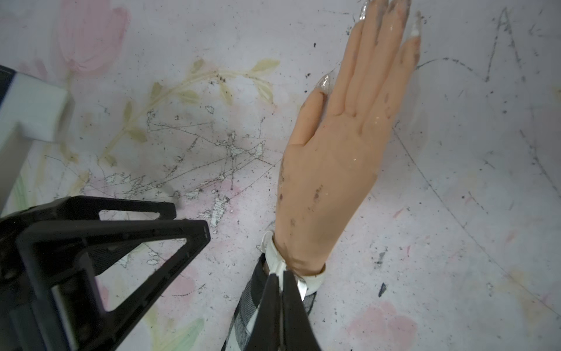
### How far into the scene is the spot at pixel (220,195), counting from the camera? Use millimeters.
Roughly 208 mm.

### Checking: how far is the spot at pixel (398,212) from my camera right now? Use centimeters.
The depth is 17.0 cm.

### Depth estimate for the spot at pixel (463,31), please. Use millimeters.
154 mm.

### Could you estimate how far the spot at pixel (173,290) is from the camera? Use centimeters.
22.8 cm or so.

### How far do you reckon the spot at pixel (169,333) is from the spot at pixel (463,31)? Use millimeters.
Just about 400 mm.

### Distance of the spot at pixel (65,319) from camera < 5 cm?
no

